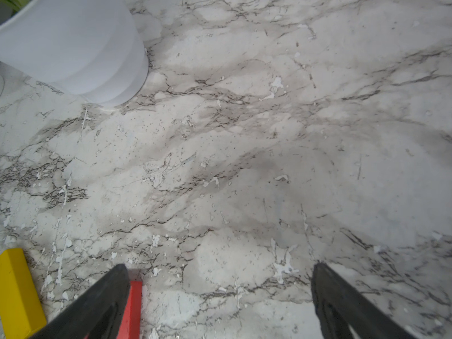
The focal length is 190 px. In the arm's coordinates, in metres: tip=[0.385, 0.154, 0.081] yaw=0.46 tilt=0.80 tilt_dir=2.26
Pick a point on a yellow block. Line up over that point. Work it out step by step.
Yellow block: at (18, 302)
Going straight down, the gripper lands at: (235, 258)
Error right in the image ≈ -0.218 m
Error up in the image ≈ -0.044 m
Image right, in the arm's axes = (cos(yaw), sin(yaw)) = (cos(0.46), sin(0.46)) = (0.896, 0.444)
Image up, in the arm's axes = (-sin(yaw), cos(yaw)) = (-0.444, 0.896)
Move = error right * image right + error up * image up = -0.218 * (0.896, 0.444) + (-0.044) * (-0.444, 0.896) = (-0.176, -0.136) m
Target = tip + move = (0.385, 0.154) + (-0.176, -0.136) = (0.209, 0.018) m
Length of the move = sqrt((-0.176)^2 + (-0.136)^2) = 0.222 m
Lined up to begin with (within 0.02 m)? 0.222 >= 0.02, so no
